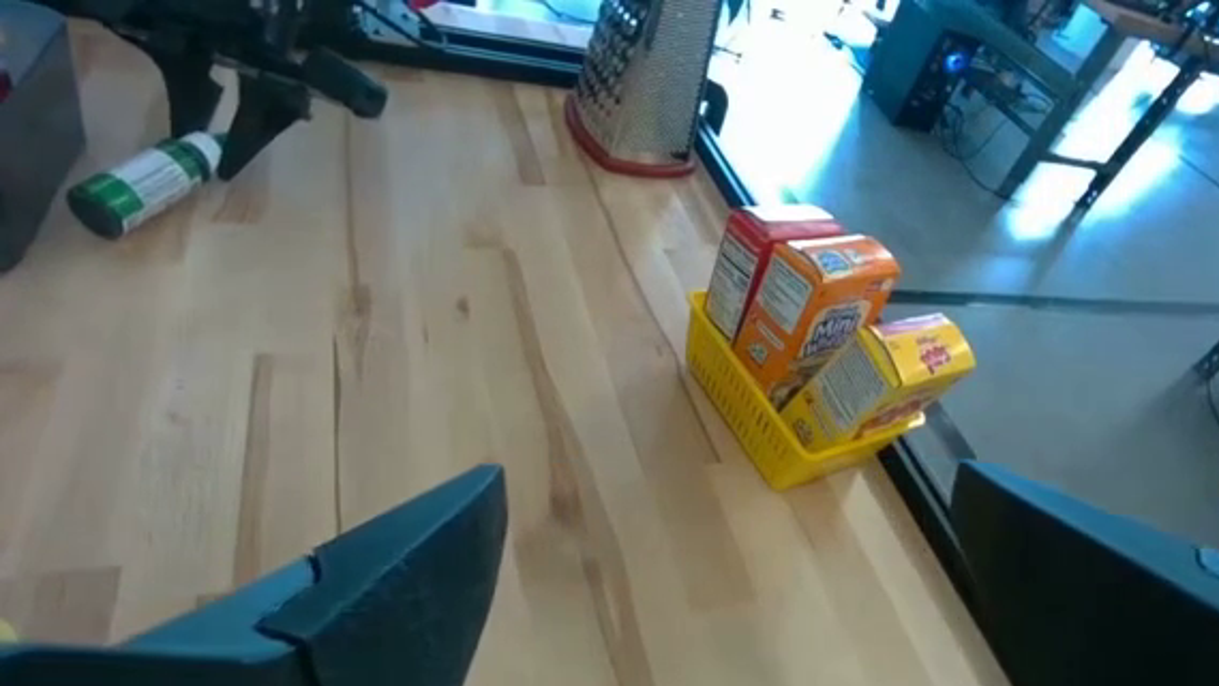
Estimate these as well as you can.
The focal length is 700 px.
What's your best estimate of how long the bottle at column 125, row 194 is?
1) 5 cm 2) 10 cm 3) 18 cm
2) 10 cm
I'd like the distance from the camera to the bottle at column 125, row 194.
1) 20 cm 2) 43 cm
2) 43 cm
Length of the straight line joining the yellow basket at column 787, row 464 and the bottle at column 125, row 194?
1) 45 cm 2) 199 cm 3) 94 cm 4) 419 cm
1) 45 cm
